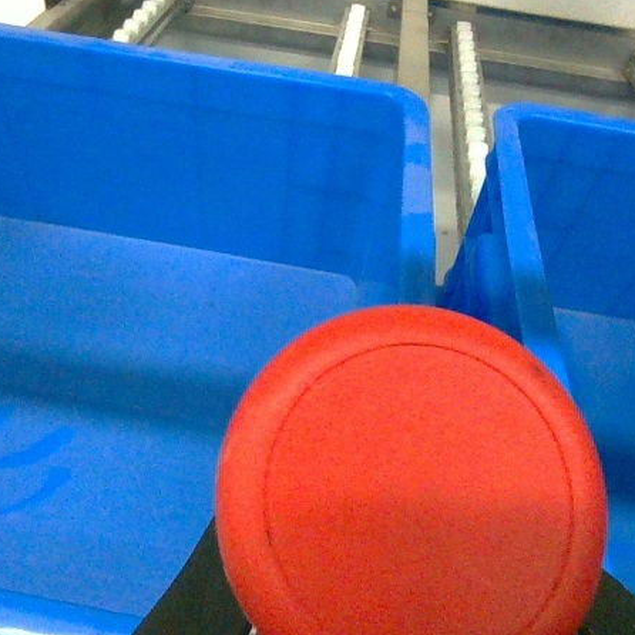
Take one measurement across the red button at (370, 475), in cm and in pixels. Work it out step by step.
True size ≈ 4.4 cm
Endpoints: (218, 475), (602, 475)
Size in pixels = 602 - 218 = 384 px
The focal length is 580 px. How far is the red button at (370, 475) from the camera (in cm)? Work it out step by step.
Distance from the camera = focal length × true size / size in pixels = 580 × 4.4 / 384 = 6.6 cm
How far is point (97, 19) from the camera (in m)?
0.792
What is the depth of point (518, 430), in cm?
6.5
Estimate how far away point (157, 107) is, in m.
0.362
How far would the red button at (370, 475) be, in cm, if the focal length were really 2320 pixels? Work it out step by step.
Distance from the camera = focal length × true size / size in pixels = 2320 × 4.4 / 384 = 26.6 cm
